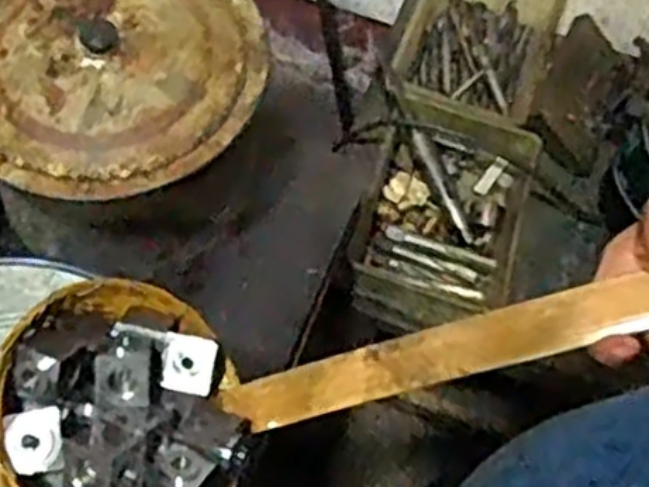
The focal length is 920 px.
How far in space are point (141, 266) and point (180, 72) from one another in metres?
0.20

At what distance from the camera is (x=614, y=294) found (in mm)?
463

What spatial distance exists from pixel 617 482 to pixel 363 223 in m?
0.75

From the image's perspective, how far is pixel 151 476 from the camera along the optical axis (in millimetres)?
455

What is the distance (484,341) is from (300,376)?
0.10 meters

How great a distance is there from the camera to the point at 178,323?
1.701 feet

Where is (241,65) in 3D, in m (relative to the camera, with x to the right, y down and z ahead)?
(-0.065, -0.139, 0.709)

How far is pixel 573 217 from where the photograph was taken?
1166 millimetres

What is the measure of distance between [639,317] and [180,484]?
231mm

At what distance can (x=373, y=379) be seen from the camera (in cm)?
48.7

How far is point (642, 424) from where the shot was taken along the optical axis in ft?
1.17

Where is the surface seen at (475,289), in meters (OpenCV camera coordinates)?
(0.164, 0.049, 1.062)

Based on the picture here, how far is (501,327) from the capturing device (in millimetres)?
473

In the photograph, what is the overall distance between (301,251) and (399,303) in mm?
224

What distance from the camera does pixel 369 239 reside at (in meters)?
1.07

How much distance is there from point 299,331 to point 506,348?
42.7 cm

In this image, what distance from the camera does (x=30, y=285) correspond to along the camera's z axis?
0.57 m

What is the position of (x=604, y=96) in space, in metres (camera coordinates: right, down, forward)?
(0.355, -0.191, 1.223)
